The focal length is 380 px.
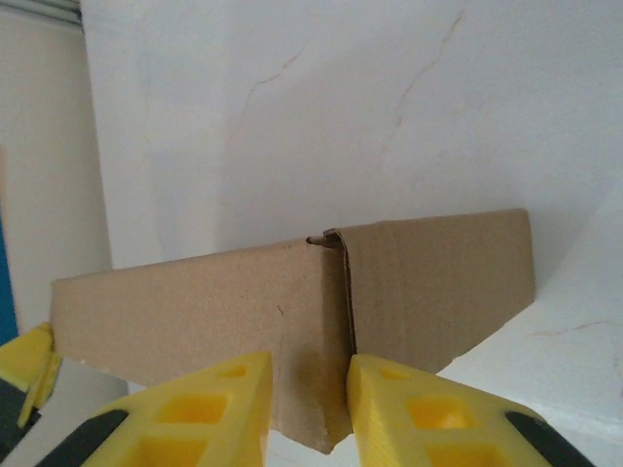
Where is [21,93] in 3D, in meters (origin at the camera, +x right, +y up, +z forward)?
(-0.473, 0.230, 0.623)

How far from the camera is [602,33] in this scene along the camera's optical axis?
0.175m

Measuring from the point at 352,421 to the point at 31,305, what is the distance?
0.707 m

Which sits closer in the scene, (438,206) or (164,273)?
(164,273)

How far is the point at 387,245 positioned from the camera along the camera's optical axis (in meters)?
0.108

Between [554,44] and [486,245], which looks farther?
[554,44]

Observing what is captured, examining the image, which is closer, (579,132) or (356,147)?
(579,132)

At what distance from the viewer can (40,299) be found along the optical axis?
2.047 feet

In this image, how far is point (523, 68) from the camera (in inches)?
7.77

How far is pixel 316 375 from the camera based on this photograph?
9.0cm

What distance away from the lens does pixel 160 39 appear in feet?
1.473

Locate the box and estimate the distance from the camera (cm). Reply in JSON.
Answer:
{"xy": [195, 311], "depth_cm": 13.3}

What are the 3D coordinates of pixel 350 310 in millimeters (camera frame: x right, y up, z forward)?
(10, -19, 94)

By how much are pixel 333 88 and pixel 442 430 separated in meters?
0.264

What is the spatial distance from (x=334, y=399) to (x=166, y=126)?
443 mm

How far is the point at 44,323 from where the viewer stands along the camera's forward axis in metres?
0.278

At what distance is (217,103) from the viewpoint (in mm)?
384

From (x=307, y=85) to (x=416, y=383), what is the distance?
271 mm
